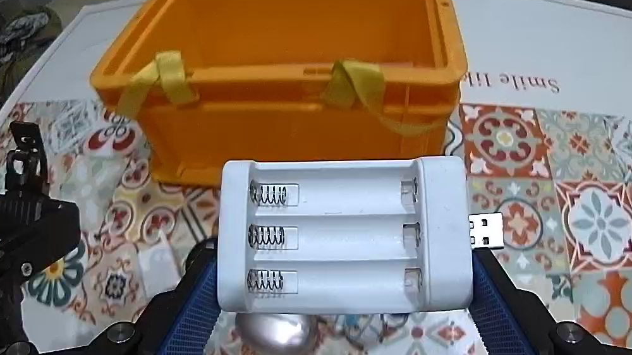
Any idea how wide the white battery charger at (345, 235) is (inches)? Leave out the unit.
1.8
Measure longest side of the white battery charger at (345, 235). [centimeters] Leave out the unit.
7.1
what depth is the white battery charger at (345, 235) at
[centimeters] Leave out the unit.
11.3
